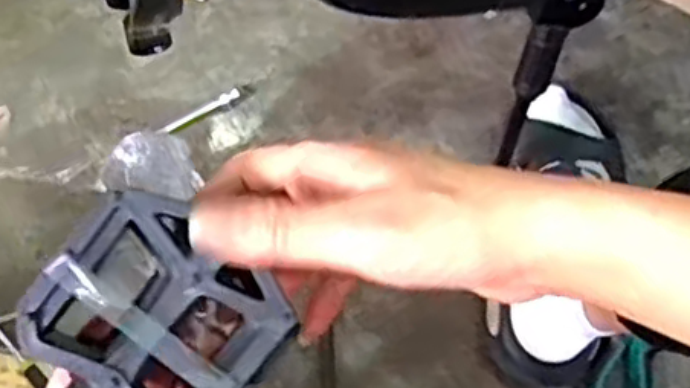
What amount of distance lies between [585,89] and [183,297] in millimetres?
668

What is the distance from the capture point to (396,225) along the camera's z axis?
0.327 meters

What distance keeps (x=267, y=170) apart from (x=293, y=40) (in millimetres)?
529

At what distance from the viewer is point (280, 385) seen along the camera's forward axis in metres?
0.784

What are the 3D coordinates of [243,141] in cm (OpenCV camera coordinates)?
(-10.0, -5.1, 85.9)

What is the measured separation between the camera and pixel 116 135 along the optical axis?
2.714ft

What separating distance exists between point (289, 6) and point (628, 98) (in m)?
0.344

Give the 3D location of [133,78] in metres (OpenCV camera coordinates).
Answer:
(-0.205, -0.112, 0.844)

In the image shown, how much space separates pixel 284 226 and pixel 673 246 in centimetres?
13.6

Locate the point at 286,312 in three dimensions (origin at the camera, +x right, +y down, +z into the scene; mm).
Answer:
(-24, 47, 349)

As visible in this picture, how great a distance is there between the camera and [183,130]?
2.761 ft

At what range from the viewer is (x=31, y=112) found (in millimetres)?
817

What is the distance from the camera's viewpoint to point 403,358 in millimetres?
820

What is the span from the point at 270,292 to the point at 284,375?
454mm

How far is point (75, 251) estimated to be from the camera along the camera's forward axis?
0.341 m

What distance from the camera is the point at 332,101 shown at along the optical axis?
87.5 centimetres

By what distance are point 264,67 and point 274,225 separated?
56.4 centimetres

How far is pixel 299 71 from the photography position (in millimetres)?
880
